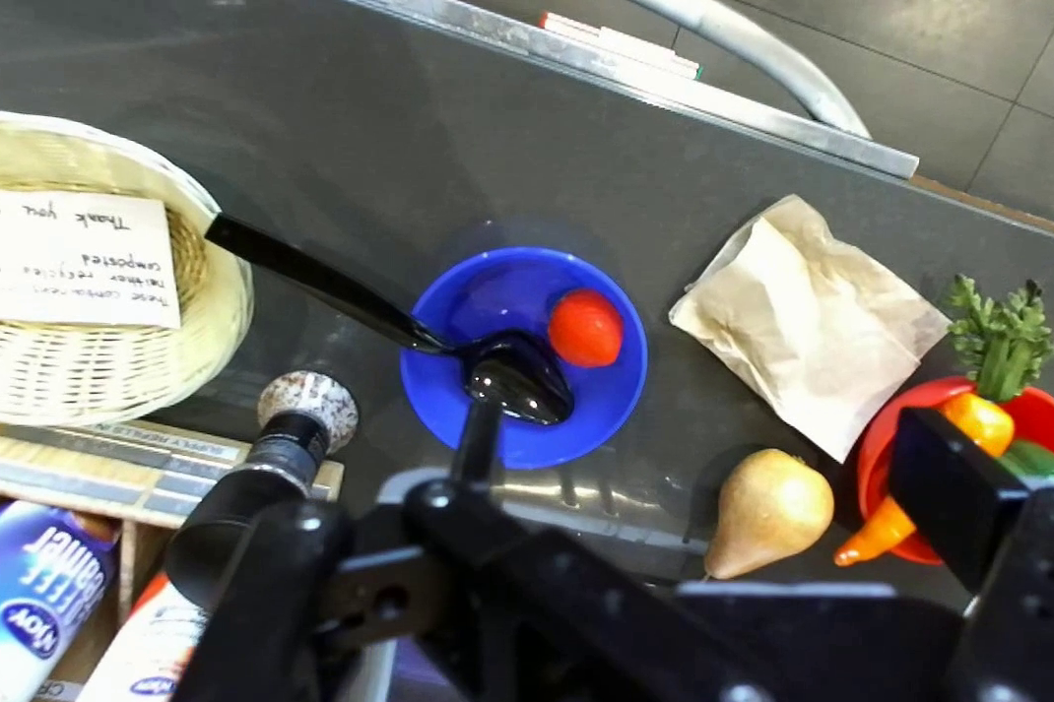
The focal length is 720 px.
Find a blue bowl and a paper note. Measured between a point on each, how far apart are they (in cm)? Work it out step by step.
Blue bowl: pixel (603, 414), depth ≈ 43.9 cm
Paper note: pixel (57, 257), depth ≈ 39.9 cm
Offset in the image plane ≈ 31.6 cm
Depth offset = 43.9 - 39.9 = 4.0 cm
Straight-line distance = √(offset in the image plane² + depth offset²) = √(31.6² + 4.0²) = 31.9 cm
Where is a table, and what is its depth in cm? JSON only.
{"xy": [332, 129], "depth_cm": 39.3}
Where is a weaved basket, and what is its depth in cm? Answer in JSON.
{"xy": [87, 374], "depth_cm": 41.2}
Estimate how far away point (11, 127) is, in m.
0.336
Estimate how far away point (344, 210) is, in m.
0.412
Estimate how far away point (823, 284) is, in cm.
44.0
